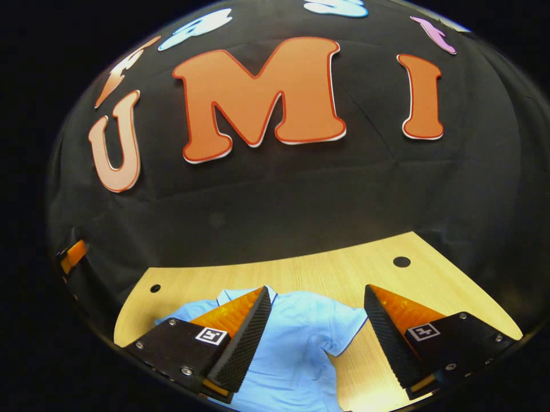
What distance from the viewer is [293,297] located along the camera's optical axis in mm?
405

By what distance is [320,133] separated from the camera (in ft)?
1.201

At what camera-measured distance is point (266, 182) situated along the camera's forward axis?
1.440 ft

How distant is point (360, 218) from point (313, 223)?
0.143m

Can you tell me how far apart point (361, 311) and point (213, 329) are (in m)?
0.369

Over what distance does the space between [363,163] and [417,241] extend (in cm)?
39.7

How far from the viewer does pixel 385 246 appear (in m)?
0.528

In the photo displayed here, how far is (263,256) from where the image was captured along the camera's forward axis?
1.916 ft

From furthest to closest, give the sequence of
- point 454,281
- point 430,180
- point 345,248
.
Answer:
point 345,248, point 430,180, point 454,281

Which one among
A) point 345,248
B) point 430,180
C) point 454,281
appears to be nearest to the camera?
point 454,281

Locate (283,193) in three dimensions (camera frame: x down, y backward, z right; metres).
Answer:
(-0.036, -0.455, 0.022)

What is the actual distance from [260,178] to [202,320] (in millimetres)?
378

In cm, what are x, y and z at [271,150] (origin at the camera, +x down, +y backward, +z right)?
(-14.0, -39.5, -1.1)

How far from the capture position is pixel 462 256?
39.9 cm

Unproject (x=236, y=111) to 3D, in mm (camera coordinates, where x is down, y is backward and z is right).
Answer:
(-227, -342, -93)

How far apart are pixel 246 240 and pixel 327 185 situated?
300 millimetres

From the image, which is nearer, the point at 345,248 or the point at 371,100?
the point at 371,100

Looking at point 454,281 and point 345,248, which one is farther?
point 345,248

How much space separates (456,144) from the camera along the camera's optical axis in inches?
13.09

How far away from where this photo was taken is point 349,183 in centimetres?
43.7

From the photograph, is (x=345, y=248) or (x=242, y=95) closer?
(x=242, y=95)

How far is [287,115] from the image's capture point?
347mm

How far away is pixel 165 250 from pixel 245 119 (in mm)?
569
